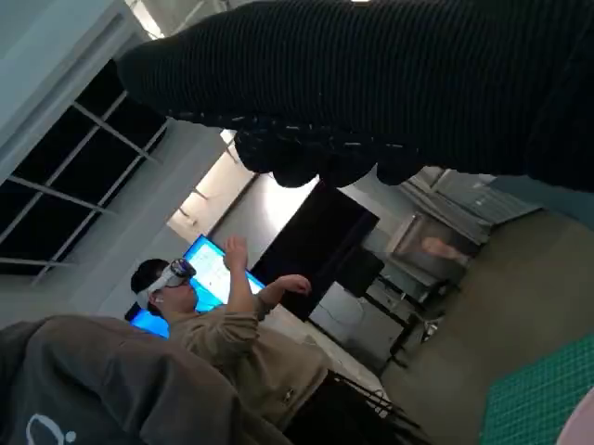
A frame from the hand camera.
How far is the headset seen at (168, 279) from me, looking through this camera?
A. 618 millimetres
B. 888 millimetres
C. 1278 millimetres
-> C
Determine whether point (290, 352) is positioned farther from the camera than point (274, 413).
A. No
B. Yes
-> B
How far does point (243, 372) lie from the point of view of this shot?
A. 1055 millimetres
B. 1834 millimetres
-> A
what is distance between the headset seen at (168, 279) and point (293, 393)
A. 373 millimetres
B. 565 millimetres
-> B
